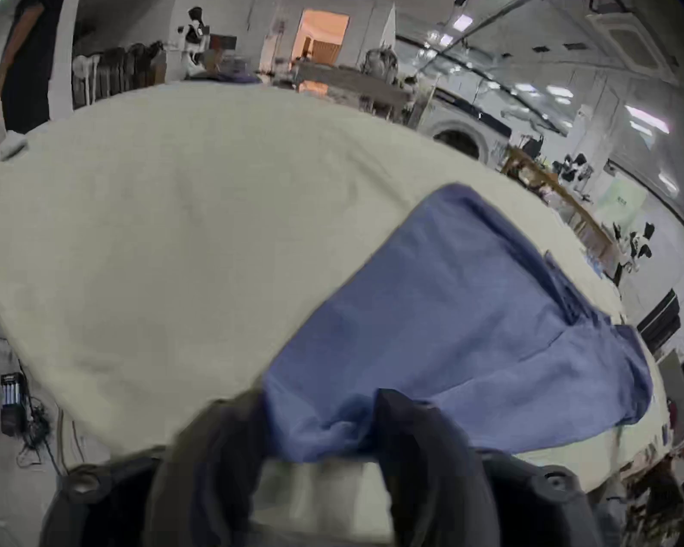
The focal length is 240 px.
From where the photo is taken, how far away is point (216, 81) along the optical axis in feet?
2.176

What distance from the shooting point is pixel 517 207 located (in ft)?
1.918

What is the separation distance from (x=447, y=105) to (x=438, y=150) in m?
0.854

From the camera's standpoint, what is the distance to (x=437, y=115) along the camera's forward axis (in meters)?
1.255

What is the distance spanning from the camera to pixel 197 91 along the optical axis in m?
0.497

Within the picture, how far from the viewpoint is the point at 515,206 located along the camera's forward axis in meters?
0.582

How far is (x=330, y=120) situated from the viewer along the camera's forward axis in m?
0.517

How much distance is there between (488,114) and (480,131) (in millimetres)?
135

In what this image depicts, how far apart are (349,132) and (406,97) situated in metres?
1.263

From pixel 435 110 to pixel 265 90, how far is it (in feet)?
3.448

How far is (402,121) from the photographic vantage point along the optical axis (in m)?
1.530

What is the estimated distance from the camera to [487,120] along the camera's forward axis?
1186mm

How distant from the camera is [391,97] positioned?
1.339 meters

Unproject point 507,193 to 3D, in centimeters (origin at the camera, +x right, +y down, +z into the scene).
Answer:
(54.3, -26.1, 66.5)

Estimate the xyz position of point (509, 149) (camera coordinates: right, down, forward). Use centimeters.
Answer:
(115.0, -84.4, 129.3)

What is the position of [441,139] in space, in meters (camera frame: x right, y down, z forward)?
(0.664, -0.871, 1.381)
